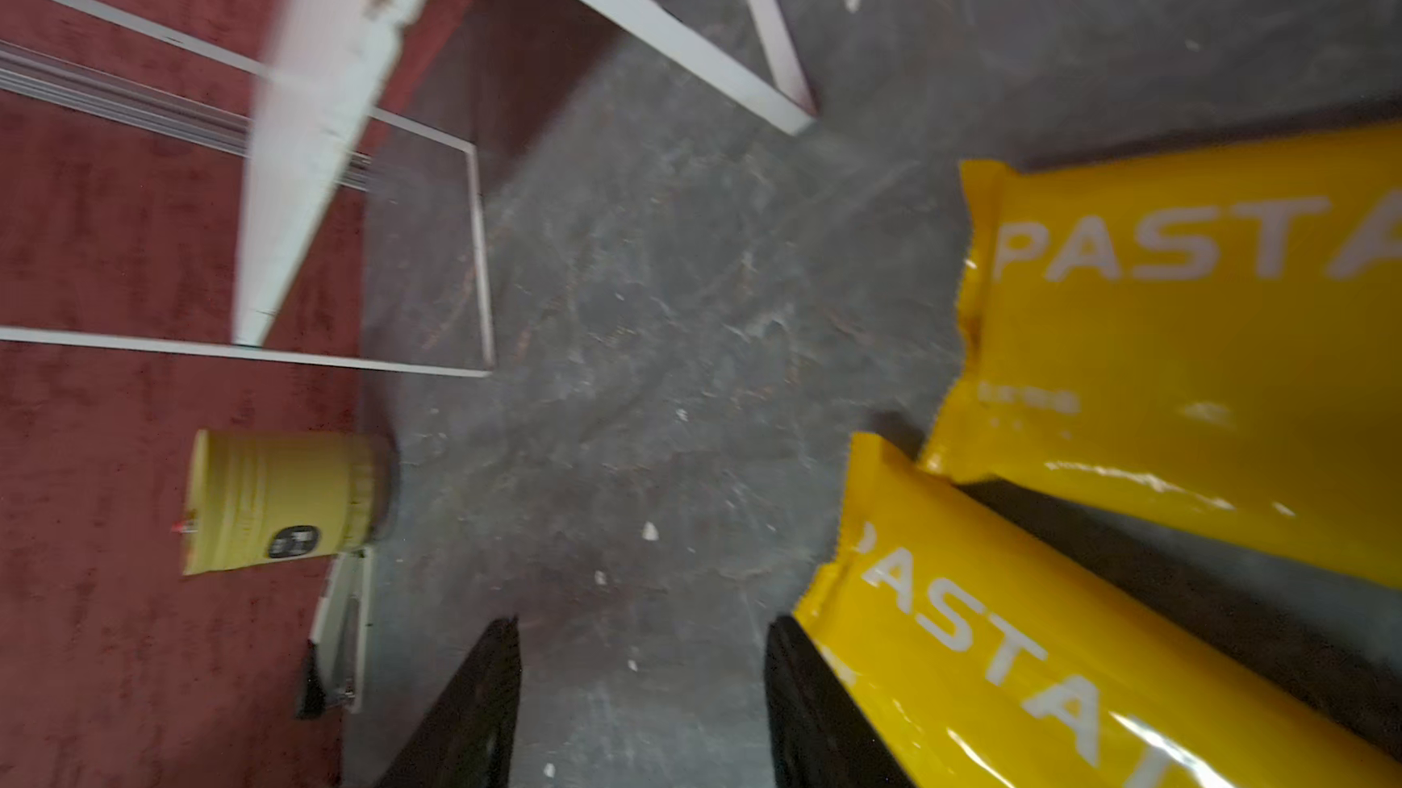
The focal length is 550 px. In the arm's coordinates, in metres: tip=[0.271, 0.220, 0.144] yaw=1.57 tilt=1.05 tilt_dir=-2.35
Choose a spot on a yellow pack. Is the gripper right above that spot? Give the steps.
Yellow pack: at (1188, 385)
Going straight down, the gripper lands at: (904, 565)
Offset right in the picture ≈ 0.066 m
Offset up in the picture ≈ 0.043 m
Picture right, in the arm's axes = (cos(yaw), sin(yaw)) = (cos(1.57), sin(1.57)) = (0.001, 1.000)
Picture up, in the arm's axes = (-sin(yaw), cos(yaw)) = (-1.000, 0.001)
Move = offset right × picture right + offset up × picture up = 0.066 × (0.001, 1.000) + 0.043 × (-1.000, 0.001) = (-0.043, 0.066) m
New position = tip + move = (0.271, 0.220) + (-0.043, 0.066) = (0.228, 0.286) m
Length of the move = √((-0.043)² + 0.066²) = 0.079 m
Lined up (within 0.02 m)? 0.079 ≥ 0.02, so no
